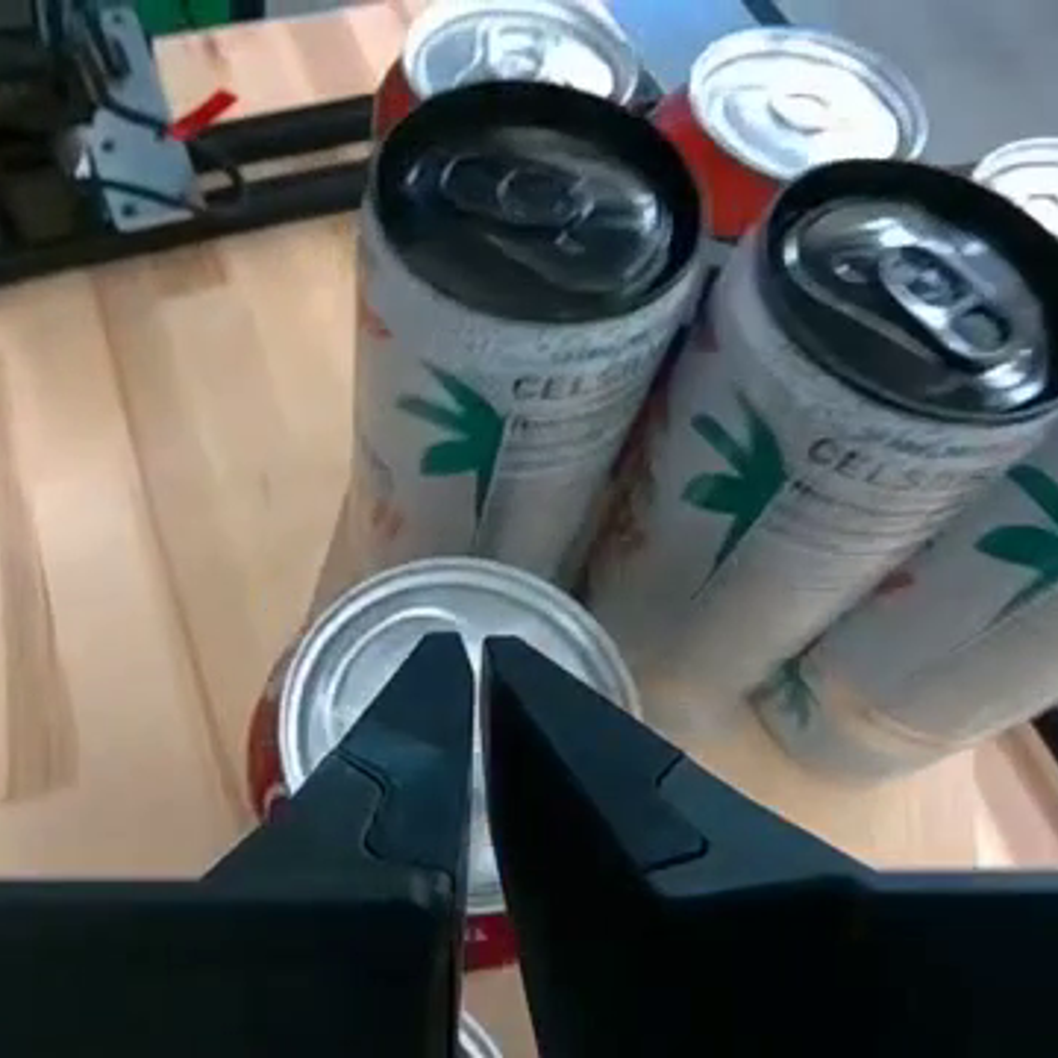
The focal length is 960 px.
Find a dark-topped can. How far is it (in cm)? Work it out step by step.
Location: (530, 204)
Endpoints: (357, 321), (672, 336)
Apparent size = sqrt((672 - 357)^2 + (336 - 321)^2) = 315 px
True size: about 5.1 cm
Distance = focal length * true size / apparent size = 960 * 5.1 / 315 = 15.5 cm
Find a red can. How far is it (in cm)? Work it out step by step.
Location: (556, 42)
Endpoints: (390, 72), (623, 41)
Apparent size = sqrt((623 - 390)^2 + (72 - 41)^2) = 235 px
True size: about 5.7 cm
Distance = focal length * true size / apparent size = 960 * 5.7 / 235 = 23.3 cm
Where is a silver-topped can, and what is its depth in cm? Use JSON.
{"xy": [889, 368], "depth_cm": 14.1}
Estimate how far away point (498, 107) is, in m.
0.161
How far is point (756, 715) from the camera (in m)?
0.273
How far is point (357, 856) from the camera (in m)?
0.060
